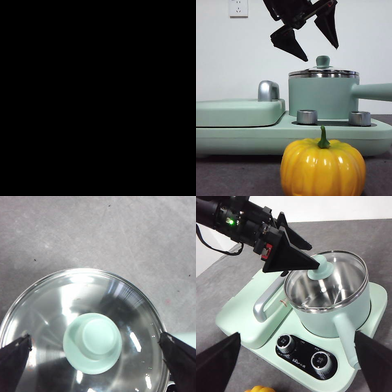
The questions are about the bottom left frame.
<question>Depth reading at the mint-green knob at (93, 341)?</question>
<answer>5.2 inches, roughly.</answer>
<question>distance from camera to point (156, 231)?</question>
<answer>I'd say 17.3 inches.</answer>
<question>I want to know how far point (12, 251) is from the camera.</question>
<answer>Roughly 13.7 inches from the viewpoint.</answer>
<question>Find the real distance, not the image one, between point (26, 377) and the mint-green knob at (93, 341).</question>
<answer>It's about 2.8 inches.</answer>
